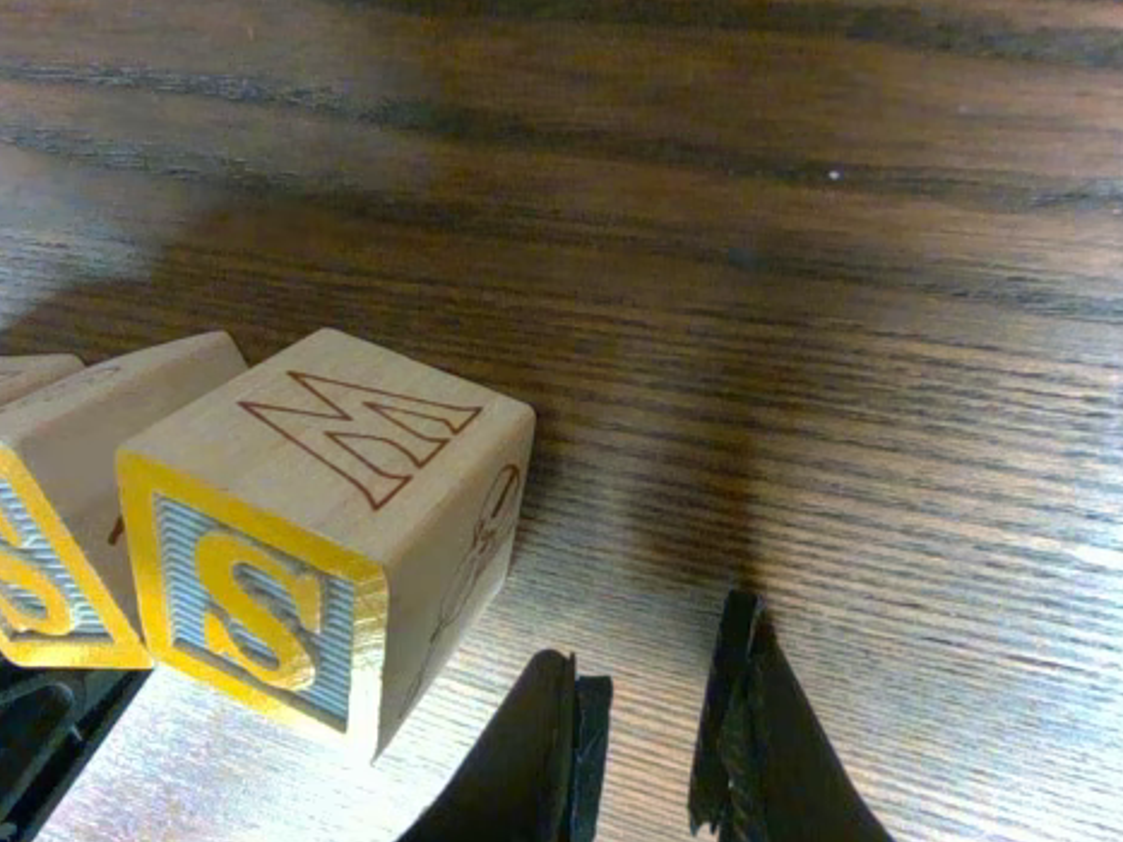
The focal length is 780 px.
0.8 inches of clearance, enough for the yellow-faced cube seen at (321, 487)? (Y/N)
N

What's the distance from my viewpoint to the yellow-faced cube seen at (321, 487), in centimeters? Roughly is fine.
7 centimeters

